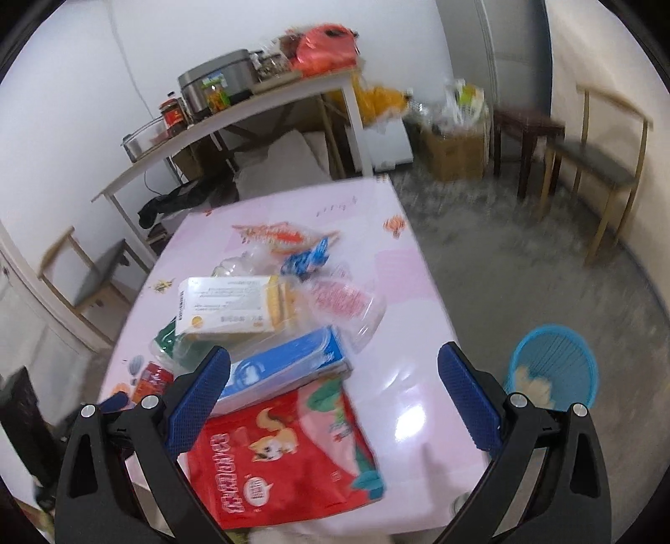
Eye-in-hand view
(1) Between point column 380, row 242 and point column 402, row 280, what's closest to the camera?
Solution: Point column 402, row 280.
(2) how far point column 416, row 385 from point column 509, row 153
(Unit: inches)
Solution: 68.9 in.
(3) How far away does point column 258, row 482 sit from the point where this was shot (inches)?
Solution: 7.3 in.
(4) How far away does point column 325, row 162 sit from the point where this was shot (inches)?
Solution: 50.7 in.
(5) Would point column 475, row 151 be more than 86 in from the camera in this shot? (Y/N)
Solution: N.
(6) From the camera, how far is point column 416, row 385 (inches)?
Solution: 9.0 in.
